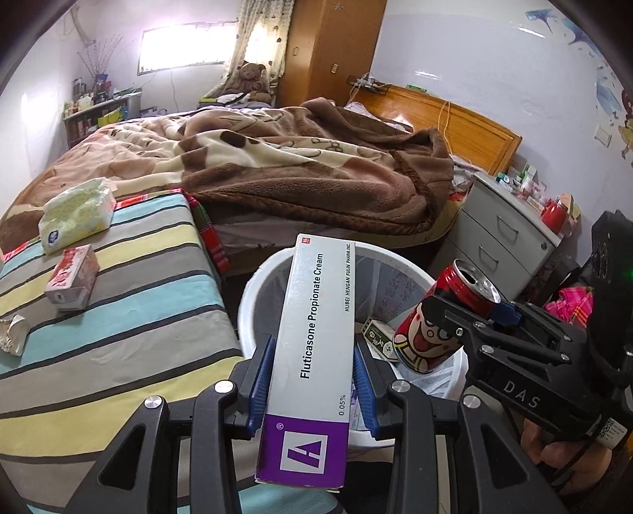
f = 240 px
- For this photo, is the brown blanket near (301, 166) or the white trash bin near (253, 293) closer to the camera?
- the white trash bin
- Taking 400mm as the threshold, is the can near (422, 341) beyond it from the camera? (Y/N)
- N
- Depth of pixel (498, 149) from the viewer?
- 804mm
- i need the depth for pixel (444, 237)
- 884mm
